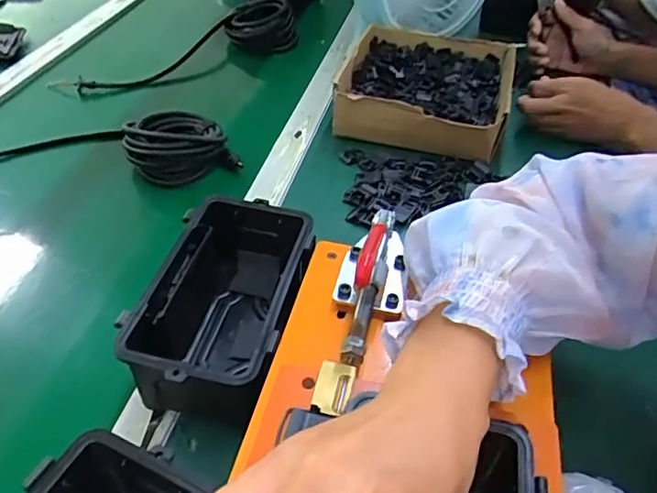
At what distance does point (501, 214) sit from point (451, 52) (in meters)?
0.51

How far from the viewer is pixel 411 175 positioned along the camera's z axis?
0.62 meters

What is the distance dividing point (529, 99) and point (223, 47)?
480mm

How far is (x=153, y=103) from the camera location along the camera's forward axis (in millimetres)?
805

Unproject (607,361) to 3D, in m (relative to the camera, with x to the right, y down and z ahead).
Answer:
(0.210, 0.087, 0.409)

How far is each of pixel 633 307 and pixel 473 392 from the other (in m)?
0.15

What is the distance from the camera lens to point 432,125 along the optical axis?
0.61 metres

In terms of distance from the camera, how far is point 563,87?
667 millimetres

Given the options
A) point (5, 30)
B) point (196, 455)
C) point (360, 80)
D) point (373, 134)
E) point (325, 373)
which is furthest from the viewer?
point (5, 30)

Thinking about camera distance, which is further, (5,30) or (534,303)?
(5,30)

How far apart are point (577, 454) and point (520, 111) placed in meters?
0.43

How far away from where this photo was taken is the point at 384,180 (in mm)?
616

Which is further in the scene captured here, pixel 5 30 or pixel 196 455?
pixel 5 30

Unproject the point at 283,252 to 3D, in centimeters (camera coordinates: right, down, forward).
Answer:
(-4.1, 0.5, 49.7)

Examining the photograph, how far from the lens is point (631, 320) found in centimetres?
34.9

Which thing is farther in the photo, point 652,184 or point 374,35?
point 374,35

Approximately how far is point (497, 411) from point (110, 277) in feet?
1.93

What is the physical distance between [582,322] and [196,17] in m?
1.37

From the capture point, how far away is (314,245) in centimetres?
43.3

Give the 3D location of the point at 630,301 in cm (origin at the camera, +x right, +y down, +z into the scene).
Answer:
(18.6, 3.4, 33.3)

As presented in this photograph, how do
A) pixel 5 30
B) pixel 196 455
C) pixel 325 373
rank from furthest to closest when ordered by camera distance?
pixel 5 30
pixel 196 455
pixel 325 373

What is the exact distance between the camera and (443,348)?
0.929 ft

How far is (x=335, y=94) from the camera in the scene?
25.27 inches
